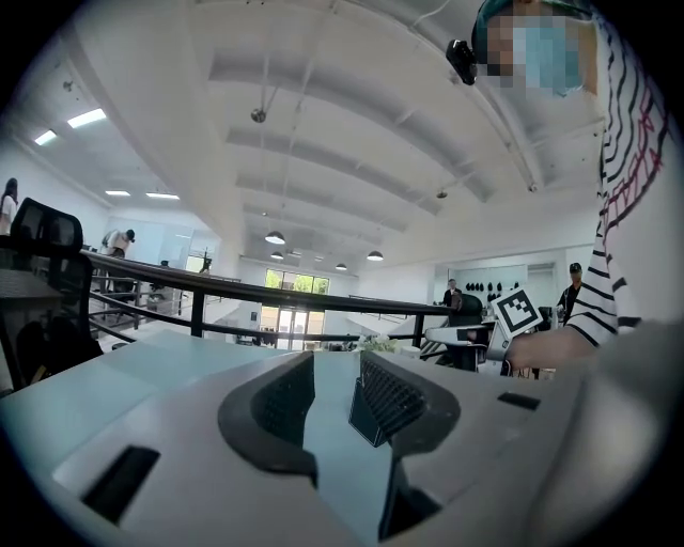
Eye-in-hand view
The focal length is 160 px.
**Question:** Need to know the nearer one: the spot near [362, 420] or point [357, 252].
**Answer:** The spot near [362, 420].

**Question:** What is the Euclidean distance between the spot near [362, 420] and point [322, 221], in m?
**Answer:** 6.25 metres.

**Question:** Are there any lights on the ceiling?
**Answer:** Yes, there are.

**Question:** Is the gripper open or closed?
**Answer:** The gripper is open, with a gap between its two jaws.

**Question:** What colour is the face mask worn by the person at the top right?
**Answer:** Light blue

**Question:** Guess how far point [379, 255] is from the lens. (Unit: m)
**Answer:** 5.55 metres.

